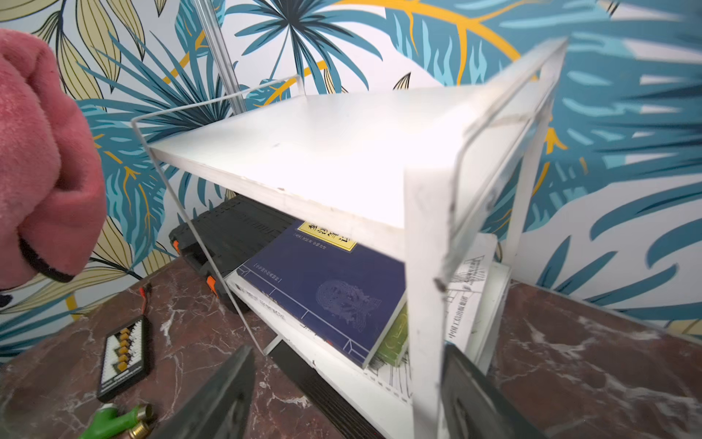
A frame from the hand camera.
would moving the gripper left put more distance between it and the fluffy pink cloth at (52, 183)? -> nope
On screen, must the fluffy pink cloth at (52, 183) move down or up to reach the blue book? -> down
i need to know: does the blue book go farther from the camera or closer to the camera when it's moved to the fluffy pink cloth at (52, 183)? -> closer
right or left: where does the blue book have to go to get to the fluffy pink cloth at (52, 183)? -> left
